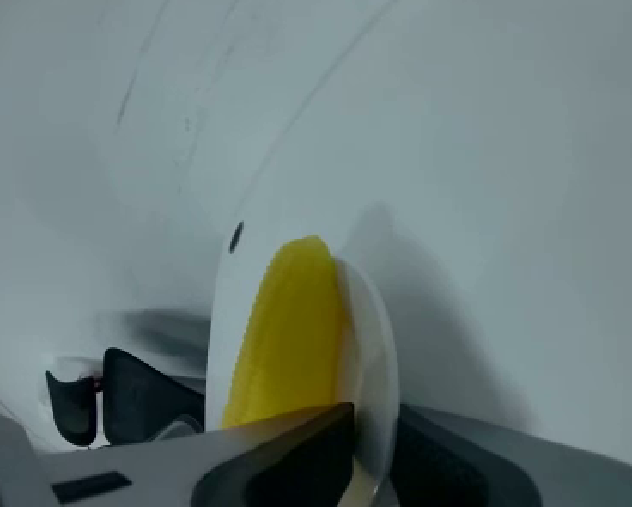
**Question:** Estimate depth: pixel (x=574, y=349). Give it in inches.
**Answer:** approx. 2.0in

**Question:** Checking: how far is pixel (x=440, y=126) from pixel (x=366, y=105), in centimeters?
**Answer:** approx. 13.4cm

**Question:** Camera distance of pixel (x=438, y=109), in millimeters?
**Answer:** approx. 152mm

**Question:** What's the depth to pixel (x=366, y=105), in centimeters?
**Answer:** approx. 25.2cm

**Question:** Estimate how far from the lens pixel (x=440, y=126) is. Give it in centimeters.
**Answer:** approx. 14.4cm

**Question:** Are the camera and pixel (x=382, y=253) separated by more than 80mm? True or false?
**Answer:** true

